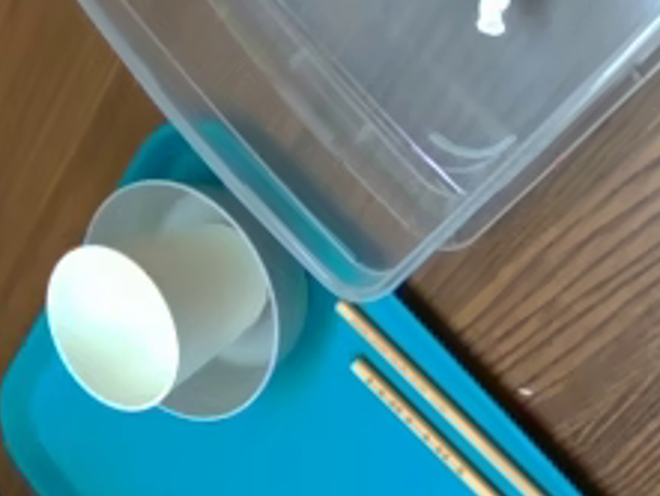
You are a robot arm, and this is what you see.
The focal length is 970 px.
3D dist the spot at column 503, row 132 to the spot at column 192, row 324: 15.5 centimetres
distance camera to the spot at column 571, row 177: 39.8 centimetres
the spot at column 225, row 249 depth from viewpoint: 43.2 centimetres
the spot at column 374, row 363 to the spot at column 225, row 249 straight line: 9.6 centimetres
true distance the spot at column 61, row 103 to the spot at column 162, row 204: 13.5 centimetres
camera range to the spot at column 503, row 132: 40.4 centimetres
